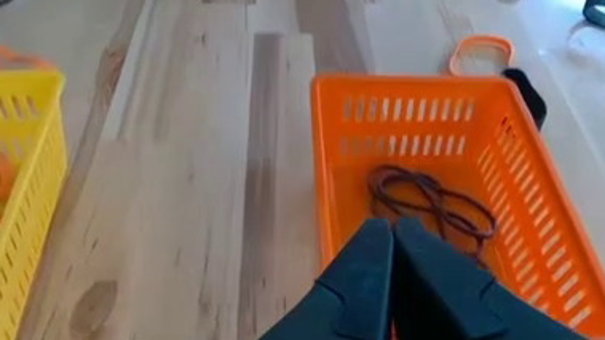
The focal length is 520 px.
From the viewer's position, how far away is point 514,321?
6.1 cm

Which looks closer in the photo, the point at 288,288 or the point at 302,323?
the point at 302,323

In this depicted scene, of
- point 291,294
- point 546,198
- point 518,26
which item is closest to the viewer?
point 546,198

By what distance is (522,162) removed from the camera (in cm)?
25.5

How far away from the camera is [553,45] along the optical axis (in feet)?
1.30

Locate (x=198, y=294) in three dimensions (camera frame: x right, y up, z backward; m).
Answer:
(-0.048, -0.059, -0.253)

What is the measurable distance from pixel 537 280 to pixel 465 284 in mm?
189

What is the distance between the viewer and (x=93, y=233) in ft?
0.90

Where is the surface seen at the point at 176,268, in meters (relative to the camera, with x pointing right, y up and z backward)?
(-0.061, -0.048, -0.262)

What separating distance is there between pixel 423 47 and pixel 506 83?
0.415ft

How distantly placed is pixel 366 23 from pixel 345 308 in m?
0.37

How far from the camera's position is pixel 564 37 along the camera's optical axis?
40.5cm

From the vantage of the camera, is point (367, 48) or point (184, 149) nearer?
point (184, 149)

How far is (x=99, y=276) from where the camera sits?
0.26 m

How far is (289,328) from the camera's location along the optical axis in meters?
0.06

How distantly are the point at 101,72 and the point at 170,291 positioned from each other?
175 millimetres

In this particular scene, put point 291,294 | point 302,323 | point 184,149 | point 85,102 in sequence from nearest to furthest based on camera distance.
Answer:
1. point 302,323
2. point 291,294
3. point 184,149
4. point 85,102

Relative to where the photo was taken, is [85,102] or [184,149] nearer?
[184,149]

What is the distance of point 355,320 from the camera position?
63 mm

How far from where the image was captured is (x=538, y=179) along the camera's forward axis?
241mm

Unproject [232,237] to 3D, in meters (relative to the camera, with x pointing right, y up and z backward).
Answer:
(-0.036, -0.034, -0.274)

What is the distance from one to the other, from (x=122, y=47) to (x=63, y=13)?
0.06 m

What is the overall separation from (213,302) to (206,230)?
41 mm
